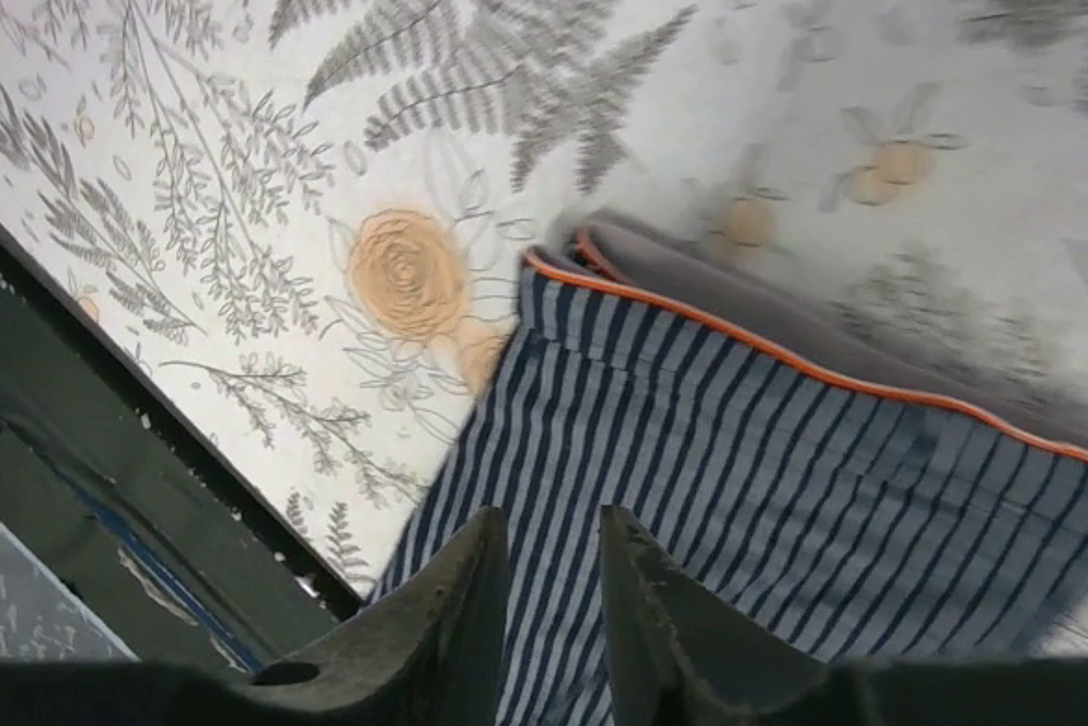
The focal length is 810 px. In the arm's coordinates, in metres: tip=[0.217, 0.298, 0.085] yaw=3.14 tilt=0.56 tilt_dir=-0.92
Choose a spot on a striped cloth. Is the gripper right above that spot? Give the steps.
Striped cloth: at (901, 535)
Where the gripper would land: (654, 385)
Offset right in the image ≈ 0.065 m
Offset up in the image ≈ -0.032 m
Image right, in the arm's axes = (cos(yaw), sin(yaw)) = (cos(3.14), sin(3.14)) = (-1.000, 0.002)
Image up, in the arm's axes = (-sin(yaw), cos(yaw)) = (-0.002, -1.000)
Move = offset right · image right + offset up · image up = 0.065 · (-1.000, 0.002) + (-0.032) · (-0.002, -1.000) = (-0.065, 0.032) m
Goal = tip + move = (0.217, 0.298) + (-0.065, 0.032) = (0.152, 0.330) m
Length of the move = √((-0.065)² + 0.032²) = 0.072 m
Lined up (within 0.02 m)? 0.072 ≥ 0.02, so no
